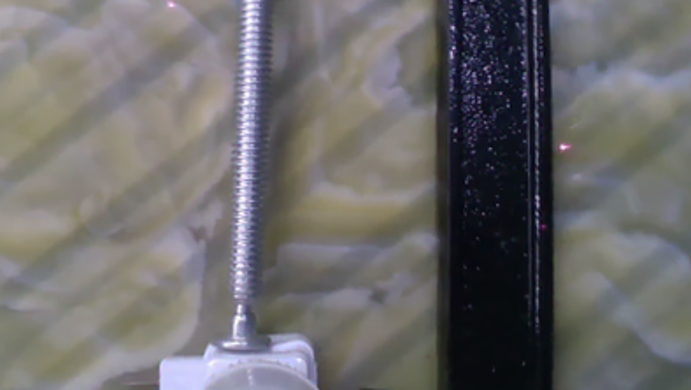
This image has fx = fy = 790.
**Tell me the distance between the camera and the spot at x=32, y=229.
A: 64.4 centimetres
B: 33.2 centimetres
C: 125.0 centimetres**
B

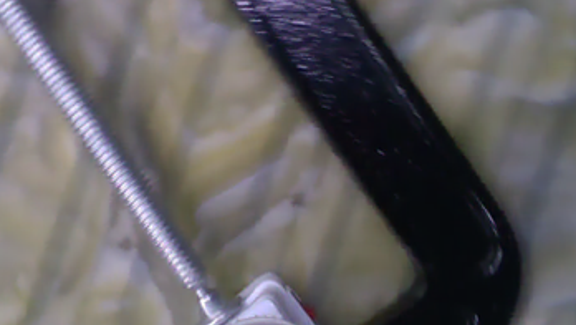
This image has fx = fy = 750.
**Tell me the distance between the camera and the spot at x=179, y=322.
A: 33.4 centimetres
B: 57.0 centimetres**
A

